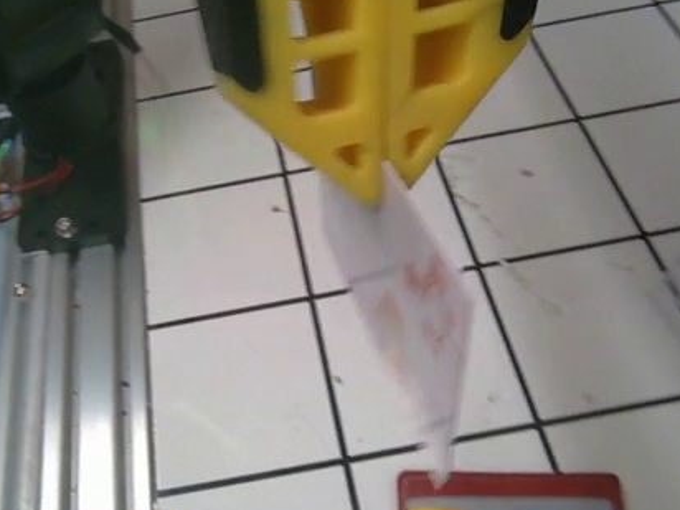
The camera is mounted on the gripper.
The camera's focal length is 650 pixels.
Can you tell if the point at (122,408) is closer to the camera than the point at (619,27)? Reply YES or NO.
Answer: YES
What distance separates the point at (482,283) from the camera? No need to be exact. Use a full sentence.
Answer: From the lens, the point at (482,283) is about 387 mm away.
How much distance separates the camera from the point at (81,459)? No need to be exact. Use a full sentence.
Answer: The distance from the camera to the point at (81,459) comes out to 329 mm.
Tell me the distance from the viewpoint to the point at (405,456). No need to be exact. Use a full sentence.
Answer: In camera coordinates, the point at (405,456) has a depth of 328 mm.
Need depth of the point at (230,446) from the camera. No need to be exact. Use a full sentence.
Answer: Measured from the camera, the point at (230,446) is 332 mm away.
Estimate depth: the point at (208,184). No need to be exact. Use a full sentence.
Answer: The depth of the point at (208,184) is 437 mm.
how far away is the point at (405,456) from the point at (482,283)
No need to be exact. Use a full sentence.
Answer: The real-world distance between the point at (482,283) and the point at (405,456) is approximately 115 mm.
